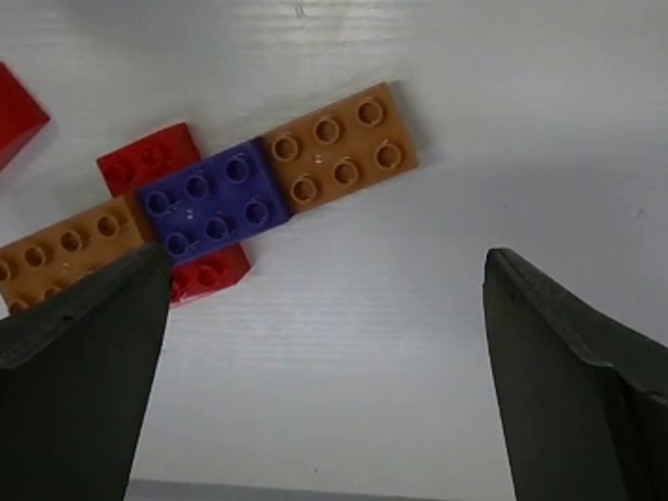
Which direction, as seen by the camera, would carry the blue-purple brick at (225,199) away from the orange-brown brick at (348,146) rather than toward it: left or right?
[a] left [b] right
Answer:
[a] left
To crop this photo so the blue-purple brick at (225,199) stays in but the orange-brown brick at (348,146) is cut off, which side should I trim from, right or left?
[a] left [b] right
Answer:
[b] right
